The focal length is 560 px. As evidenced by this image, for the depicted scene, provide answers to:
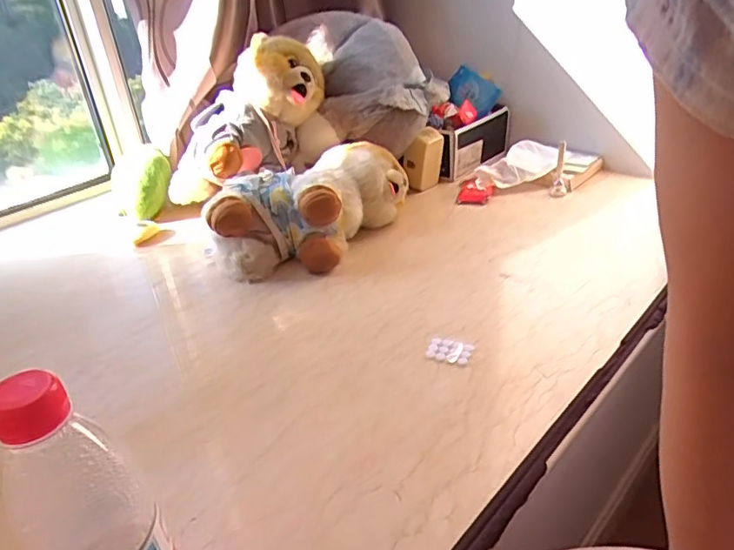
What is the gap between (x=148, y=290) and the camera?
0.75m

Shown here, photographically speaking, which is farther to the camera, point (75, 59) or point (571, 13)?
point (571, 13)

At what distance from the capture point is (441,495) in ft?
1.45

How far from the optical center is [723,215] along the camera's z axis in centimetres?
27.0

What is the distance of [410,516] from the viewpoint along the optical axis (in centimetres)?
42.8

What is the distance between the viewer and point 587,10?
1.01 meters

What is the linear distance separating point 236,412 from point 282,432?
0.06 metres

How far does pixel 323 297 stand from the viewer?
0.70m

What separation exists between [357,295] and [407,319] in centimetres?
8.5

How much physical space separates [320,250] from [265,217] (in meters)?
0.09

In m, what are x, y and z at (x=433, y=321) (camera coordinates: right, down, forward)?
(0.075, 0.053, 0.634)

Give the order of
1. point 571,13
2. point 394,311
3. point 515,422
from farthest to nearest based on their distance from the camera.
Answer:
point 571,13 > point 394,311 > point 515,422

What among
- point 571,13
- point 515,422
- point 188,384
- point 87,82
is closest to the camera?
point 515,422

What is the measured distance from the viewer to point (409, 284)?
28.01 inches

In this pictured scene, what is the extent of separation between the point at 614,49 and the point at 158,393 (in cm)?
100.4

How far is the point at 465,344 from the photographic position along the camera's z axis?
591 mm

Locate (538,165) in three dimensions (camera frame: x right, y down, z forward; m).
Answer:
(0.272, -0.173, 0.889)

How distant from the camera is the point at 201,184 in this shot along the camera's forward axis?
0.86 m

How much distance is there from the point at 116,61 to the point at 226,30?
0.556 ft

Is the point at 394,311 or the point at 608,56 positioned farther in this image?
the point at 608,56

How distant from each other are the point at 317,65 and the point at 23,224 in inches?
21.25

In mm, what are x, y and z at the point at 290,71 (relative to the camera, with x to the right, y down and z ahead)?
(-103, -274, 757)

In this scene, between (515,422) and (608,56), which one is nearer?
(515,422)
